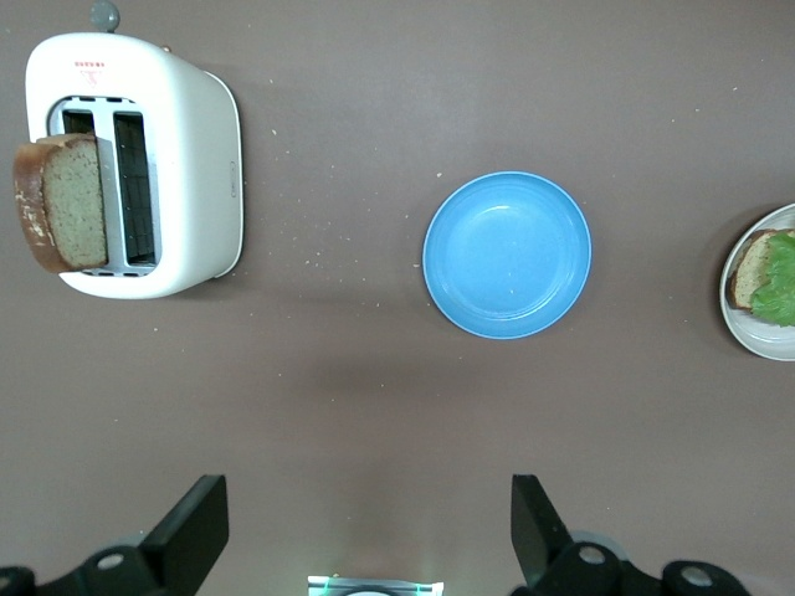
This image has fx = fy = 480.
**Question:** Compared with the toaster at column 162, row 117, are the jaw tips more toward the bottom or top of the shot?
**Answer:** bottom

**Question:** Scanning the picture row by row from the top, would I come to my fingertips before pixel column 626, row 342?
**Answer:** no

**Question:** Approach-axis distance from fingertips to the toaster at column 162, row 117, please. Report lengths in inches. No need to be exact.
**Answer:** 10

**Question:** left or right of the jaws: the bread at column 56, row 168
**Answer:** left

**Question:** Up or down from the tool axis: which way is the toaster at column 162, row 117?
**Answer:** up

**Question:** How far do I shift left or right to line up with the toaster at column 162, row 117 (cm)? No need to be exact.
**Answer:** 19 to the left

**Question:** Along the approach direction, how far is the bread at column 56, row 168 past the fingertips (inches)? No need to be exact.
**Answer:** 8

